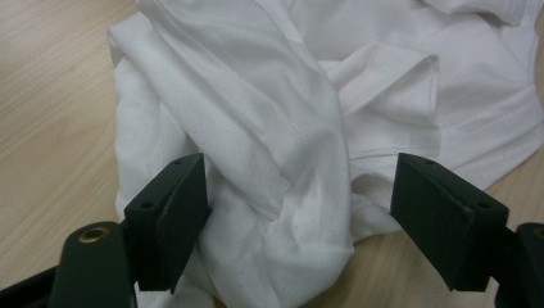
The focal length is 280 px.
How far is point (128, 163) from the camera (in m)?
0.103
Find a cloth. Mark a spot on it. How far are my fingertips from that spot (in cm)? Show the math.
Where the fingertips would meet: at (295, 172), depth ≈ 11.4 cm
Cloth: at (289, 116), depth ≈ 9.4 cm
Forward = object depth − fingertip depth = 9.4 − 11.4 = -2.0 cm
Right of the fingertips ≈ -0.4 cm
Down from the fingertips ≈ -2.0 cm
Straight-line distance = √(forward² + right² + down²) = √((-2.0)² + (-0.4)² + (-2.0)²) = 2.9 cm
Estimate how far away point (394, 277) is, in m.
0.102
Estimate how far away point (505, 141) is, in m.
0.121
